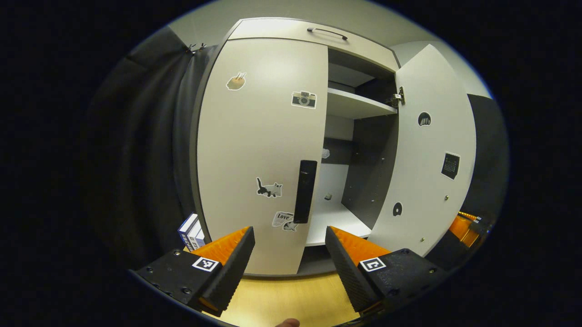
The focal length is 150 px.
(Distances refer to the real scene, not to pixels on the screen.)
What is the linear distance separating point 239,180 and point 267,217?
0.111 meters

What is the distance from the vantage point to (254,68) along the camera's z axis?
22.5cm

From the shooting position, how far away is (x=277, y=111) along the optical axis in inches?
9.91

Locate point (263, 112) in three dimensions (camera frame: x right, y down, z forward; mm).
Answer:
(-51, -112, 248)

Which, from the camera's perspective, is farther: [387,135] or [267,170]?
[387,135]

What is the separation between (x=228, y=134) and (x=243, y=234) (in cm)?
20.3

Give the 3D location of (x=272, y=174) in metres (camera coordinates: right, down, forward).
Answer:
(-0.036, 0.019, 0.276)

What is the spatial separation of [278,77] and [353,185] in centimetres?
52.9

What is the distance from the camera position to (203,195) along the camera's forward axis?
0.264m

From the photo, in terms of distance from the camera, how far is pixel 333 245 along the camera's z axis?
0.358 feet

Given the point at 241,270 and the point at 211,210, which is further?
the point at 211,210

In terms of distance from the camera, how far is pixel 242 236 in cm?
11.7

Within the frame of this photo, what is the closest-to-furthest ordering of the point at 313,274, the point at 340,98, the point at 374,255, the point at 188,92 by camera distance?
1. the point at 374,255
2. the point at 340,98
3. the point at 313,274
4. the point at 188,92

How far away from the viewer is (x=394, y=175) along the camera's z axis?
0.344m

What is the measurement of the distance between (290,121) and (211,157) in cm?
17.2

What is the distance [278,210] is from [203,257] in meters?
0.237

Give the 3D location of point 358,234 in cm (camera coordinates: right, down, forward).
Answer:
(23.0, 26.7, 41.2)

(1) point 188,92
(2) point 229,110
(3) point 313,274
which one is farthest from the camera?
(1) point 188,92

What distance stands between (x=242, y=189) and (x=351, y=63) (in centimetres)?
49.4

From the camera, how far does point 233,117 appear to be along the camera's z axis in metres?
0.242

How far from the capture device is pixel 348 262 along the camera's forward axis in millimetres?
72

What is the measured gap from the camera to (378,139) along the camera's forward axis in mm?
425
